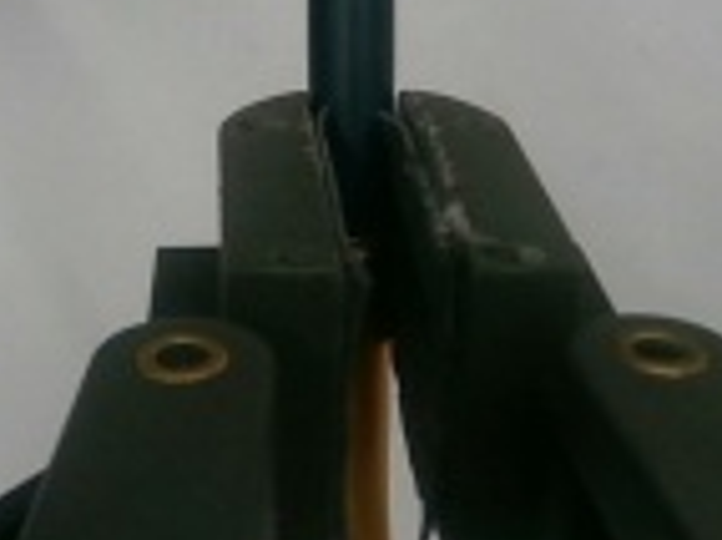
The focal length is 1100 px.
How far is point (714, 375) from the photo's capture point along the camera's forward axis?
2.98 inches

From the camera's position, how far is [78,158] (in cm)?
20.4

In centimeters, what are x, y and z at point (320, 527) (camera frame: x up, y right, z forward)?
(-1.9, -0.3, 8.4)

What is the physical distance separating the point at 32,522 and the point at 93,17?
17.5 centimetres

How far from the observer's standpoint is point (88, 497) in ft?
0.20

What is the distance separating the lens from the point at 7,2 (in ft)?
0.72

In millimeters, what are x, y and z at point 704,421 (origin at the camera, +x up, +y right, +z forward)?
(-9, 21, 71)

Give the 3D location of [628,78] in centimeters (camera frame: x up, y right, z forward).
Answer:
(3.8, 5.2, 22.0)

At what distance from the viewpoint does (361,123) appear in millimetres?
105

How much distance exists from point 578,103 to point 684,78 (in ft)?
0.07

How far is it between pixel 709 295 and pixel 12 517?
0.15 m

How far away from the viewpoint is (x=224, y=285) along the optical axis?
80 millimetres

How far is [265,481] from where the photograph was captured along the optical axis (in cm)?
6.4

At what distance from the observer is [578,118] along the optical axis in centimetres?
21.5

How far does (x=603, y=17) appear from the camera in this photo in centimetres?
22.7
